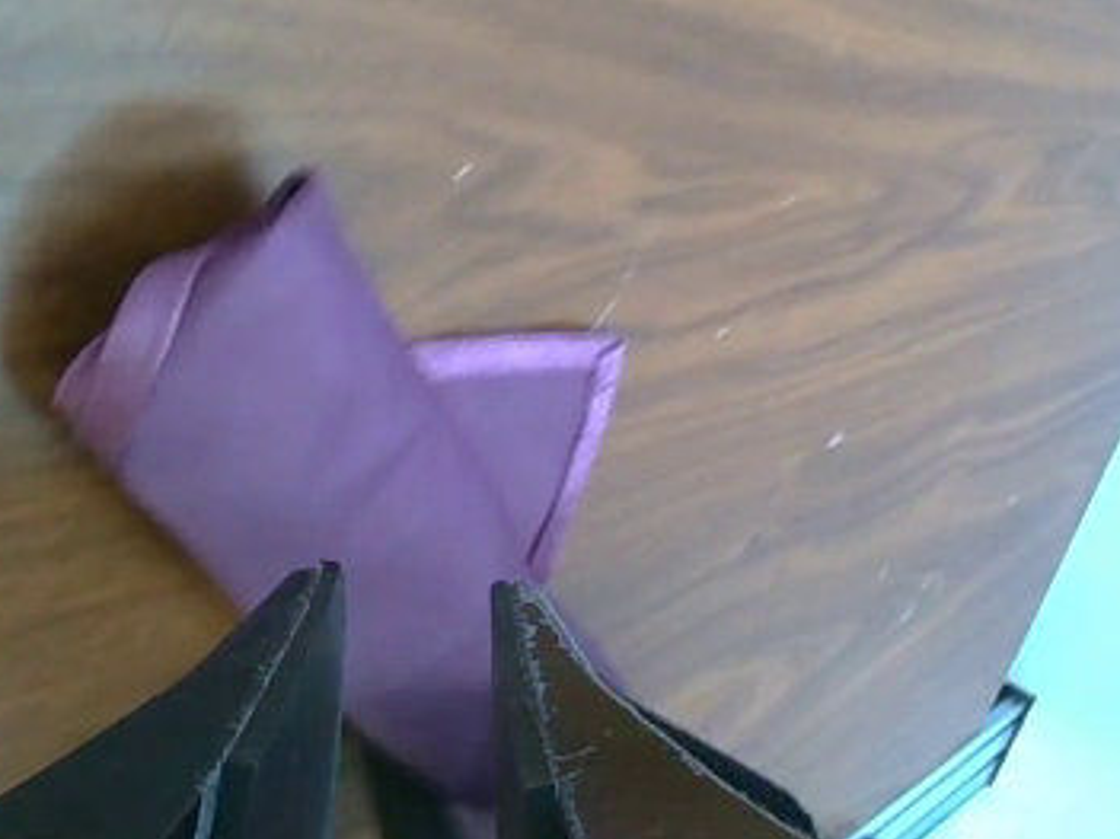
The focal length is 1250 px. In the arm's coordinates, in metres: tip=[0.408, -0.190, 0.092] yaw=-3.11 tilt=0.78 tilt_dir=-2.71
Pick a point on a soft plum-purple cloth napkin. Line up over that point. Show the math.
Soft plum-purple cloth napkin: pixel (253, 397)
Spot straight below the gripper: (153, 392)
Error right in the image ≈ 0.016 m
Error up in the image ≈ -0.007 m
Image right, in the arm's axes = (cos(yaw), sin(yaw)) = (cos(-3.11), sin(-3.11)) = (-1.000, -0.032)
Image up, in the arm's axes = (-sin(yaw), cos(yaw)) = (0.032, -1.000)
Move = error right * image right + error up * image up = 0.016 * (-1.000, -0.032) + (-0.007) * (0.032, -1.000) = (-0.016, 0.006) m
Goal = tip + move = (0.408, -0.190) + (-0.016, 0.006) = (0.392, -0.184) m
Length of the move = sqrt((-0.016)^2 + 0.006^2) = 0.017 m
Lined up to begin with (within 0.02 m)? 0.017 < 0.02, so yes
